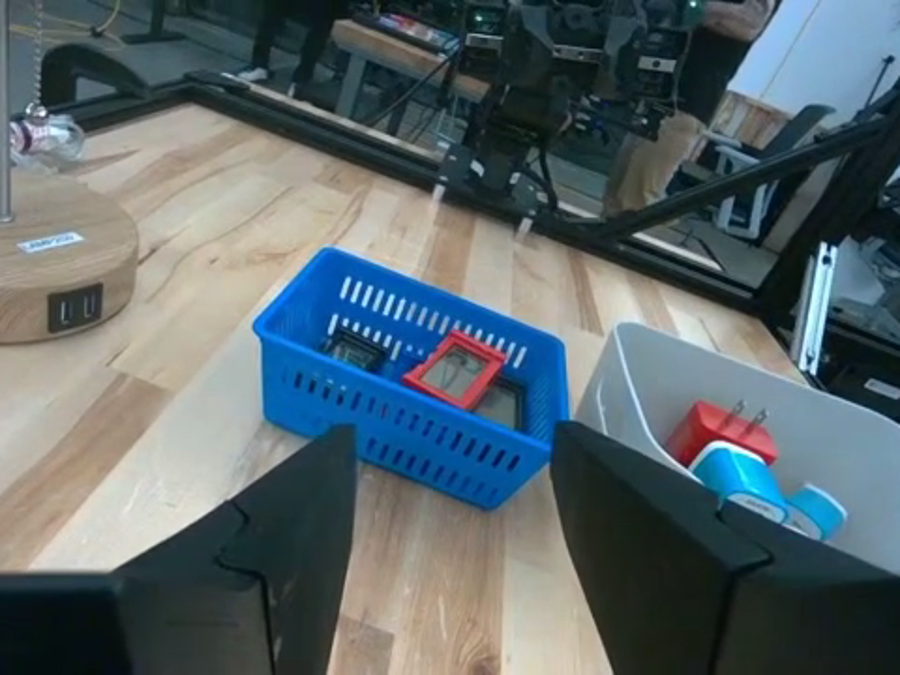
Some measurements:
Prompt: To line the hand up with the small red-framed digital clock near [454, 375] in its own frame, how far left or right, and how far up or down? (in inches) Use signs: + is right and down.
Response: (0.5, 2.7)

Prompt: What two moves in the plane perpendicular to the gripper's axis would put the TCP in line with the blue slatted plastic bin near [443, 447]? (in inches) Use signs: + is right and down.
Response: (0.2, 3.4)

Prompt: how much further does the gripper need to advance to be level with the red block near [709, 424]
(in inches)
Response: 8.0

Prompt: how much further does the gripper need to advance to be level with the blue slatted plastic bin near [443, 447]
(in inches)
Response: 6.0

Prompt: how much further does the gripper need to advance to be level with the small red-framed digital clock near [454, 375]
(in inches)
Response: 7.7

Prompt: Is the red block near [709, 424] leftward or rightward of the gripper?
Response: right

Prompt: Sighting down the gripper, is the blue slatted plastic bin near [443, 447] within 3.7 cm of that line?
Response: No

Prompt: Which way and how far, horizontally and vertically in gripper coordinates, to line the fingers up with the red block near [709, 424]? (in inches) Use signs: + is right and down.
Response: (6.2, 4.0)

